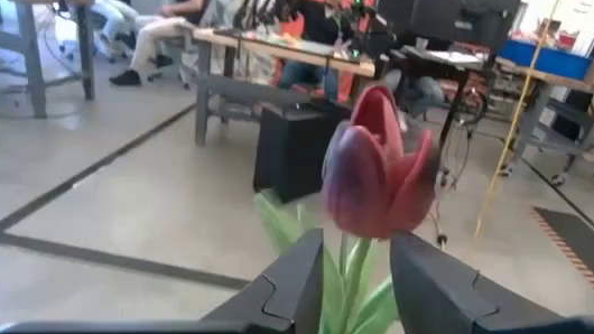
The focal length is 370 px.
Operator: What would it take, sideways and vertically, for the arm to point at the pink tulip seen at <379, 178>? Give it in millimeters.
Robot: Right 4 mm; up 18 mm.
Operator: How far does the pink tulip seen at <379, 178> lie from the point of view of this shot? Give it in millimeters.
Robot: 112 mm.
